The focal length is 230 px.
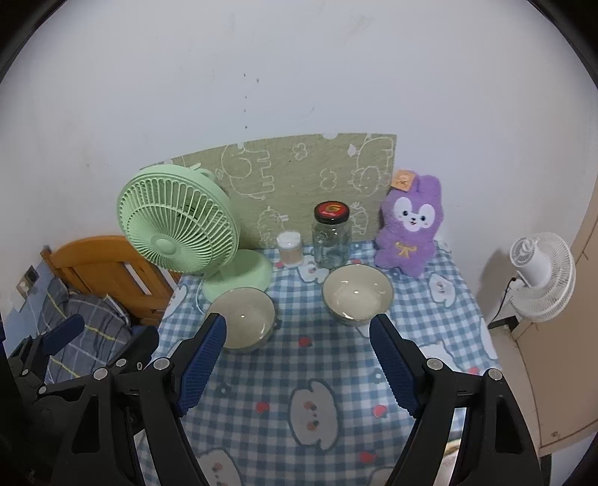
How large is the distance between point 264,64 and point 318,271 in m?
0.452

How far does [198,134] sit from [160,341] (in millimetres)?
445

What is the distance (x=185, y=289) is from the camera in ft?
1.703

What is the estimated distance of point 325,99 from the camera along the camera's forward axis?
35.7cm

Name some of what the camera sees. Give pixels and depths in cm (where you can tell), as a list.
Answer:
- green patterned mat (310, 176): 46.8 cm
- glass jar (332, 236)
- purple plush rabbit (409, 228): 42.6 cm
- small clear tub (289, 249)
- white fan (542, 277)

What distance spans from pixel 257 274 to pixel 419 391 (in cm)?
46.4

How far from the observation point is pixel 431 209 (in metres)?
0.408

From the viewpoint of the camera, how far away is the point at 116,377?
0.067 m

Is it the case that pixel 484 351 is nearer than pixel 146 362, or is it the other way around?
pixel 146 362

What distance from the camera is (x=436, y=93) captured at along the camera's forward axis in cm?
31.5

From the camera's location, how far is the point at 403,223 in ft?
1.411

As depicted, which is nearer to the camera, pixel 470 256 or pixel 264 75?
pixel 264 75

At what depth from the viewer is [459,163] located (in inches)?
16.24

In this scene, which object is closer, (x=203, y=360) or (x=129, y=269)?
(x=203, y=360)

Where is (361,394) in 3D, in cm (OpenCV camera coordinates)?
(10.3, 21.9, 30.9)

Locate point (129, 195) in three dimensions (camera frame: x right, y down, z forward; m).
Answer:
(-0.241, -0.087, 0.257)

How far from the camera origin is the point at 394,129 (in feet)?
1.265

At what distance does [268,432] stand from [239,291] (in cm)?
25.5
